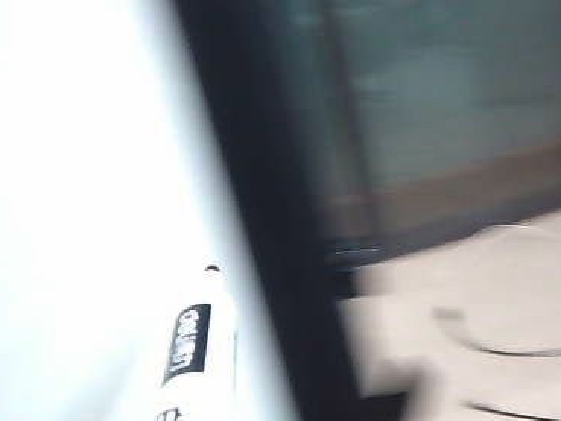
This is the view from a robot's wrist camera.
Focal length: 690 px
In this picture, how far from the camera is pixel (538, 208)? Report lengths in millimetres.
2778 mm

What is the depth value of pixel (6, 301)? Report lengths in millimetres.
219 mm

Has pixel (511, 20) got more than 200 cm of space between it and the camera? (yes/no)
yes

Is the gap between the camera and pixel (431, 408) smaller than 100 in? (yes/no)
yes

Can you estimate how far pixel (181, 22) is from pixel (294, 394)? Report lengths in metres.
0.133 m

